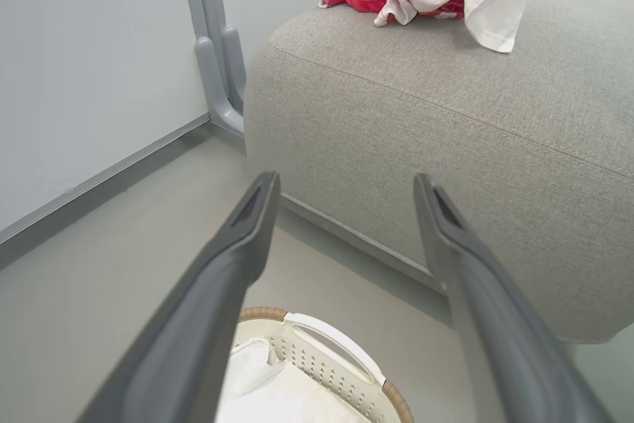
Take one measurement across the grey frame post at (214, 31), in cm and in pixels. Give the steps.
Real size ~ 8.4 cm
Edges: (196, 35), (235, 28)
Size in pixels = sqrt((235 - 196)**2 + (35 - 28)**2) = 40 px
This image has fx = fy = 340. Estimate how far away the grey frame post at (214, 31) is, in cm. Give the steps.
Depth = focal length * real size / size in pixels = 340 * 8.4 / 40 = 71.4 cm
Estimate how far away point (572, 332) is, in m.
0.37
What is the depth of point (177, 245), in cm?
57.4
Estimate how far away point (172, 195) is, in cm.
65.2
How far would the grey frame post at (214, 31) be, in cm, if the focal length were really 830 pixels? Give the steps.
Depth = focal length * real size / size in pixels = 830 * 8.4 / 40 = 174.3 cm
